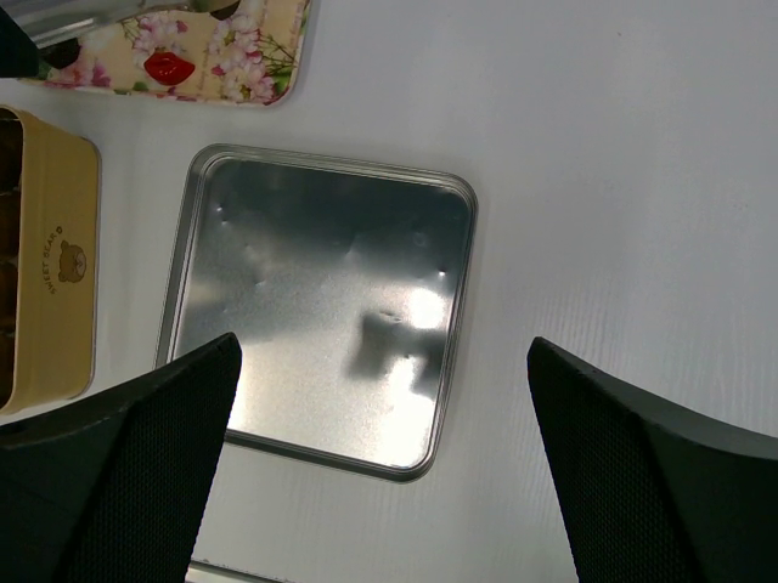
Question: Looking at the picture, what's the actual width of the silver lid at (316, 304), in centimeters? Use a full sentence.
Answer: The width across the silver lid at (316, 304) works out to 19.2 cm.

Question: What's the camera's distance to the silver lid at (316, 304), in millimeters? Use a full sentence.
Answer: The silver lid at (316, 304) is at a depth of 300 mm.

